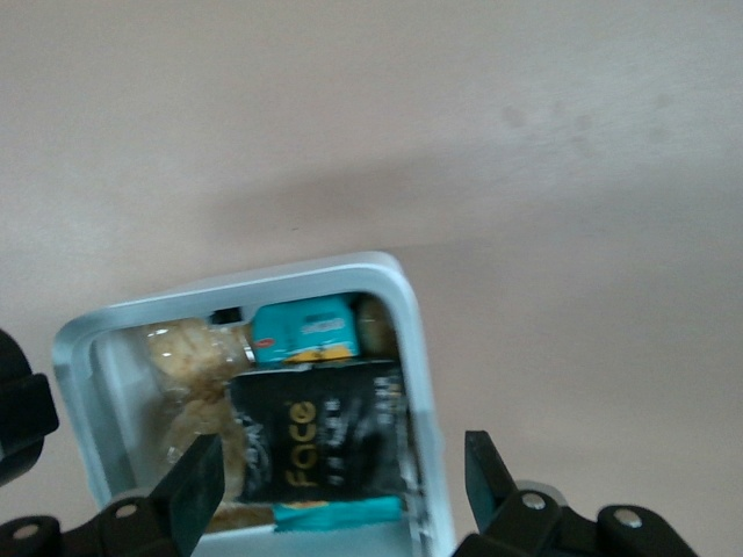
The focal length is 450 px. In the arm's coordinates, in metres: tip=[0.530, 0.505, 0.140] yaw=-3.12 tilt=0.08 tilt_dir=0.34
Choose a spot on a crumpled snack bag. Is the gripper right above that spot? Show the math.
Crumpled snack bag: pixel (192, 376)
Spot straight below the gripper: (352, 415)
Error right in the picture ~ -0.083 m
Error up in the picture ~ 0.005 m
Picture right, in the arm's axes = (cos(yaw), sin(yaw)) = (cos(-3.12), sin(-3.12)) = (-1.000, -0.022)
Picture up, in the arm's axes = (-sin(yaw), cos(yaw)) = (0.022, -1.000)
Move = error right * picture right + error up * picture up = -0.083 * (-1.000, -0.022) + 0.005 * (0.022, -1.000) = (0.083, -0.003) m
Goal = tip + move = (0.530, 0.505) + (0.083, -0.003) = (0.613, 0.502) m
Distance to move = sqrt(0.083**2 + (-0.003)**2) = 0.083 m
Lined up (within 0.02 m)? 0.083 >= 0.02, so no
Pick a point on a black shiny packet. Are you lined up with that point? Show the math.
Black shiny packet: pixel (319, 435)
Spot straight below the gripper: (352, 415)
Error right in the picture ~ -0.014 m
Error up in the picture ~ -0.009 m
Picture right, in the arm's axes = (cos(yaw), sin(yaw)) = (cos(-3.12), sin(-3.12)) = (-1.000, -0.022)
Picture up, in the arm's axes = (-sin(yaw), cos(yaw)) = (0.022, -1.000)
Move = error right * picture right + error up * picture up = -0.014 * (-1.000, -0.022) + (-0.009) * (0.022, -1.000) = (0.014, 0.009) m
Goal = tip + move = (0.530, 0.505) + (0.014, 0.009) = (0.544, 0.514) m
Distance to move = sqrt(0.014**2 + 0.009**2) = 0.017 m
Lined up (within 0.02 m)? 0.017 < 0.02, so yes
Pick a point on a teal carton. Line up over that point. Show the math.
Teal carton: pixel (304, 331)
Spot straight below the gripper: (352, 415)
Error right in the picture ~ -0.024 m
Error up in the picture ~ 0.030 m
Picture right, in the arm's axes = (cos(yaw), sin(yaw)) = (cos(-3.12), sin(-3.12)) = (-1.000, -0.022)
Picture up, in the arm's axes = (-sin(yaw), cos(yaw)) = (0.022, -1.000)
Move = error right * picture right + error up * picture up = -0.024 * (-1.000, -0.022) + 0.030 * (0.022, -1.000) = (0.025, -0.029) m
Goal = tip + move = (0.530, 0.505) + (0.025, -0.029) = (0.555, 0.476) m
Distance to move = sqrt(0.025**2 + (-0.029)**2) = 0.038 m
Lined up already (within 0.02 m)? 0.038 >= 0.02, so no
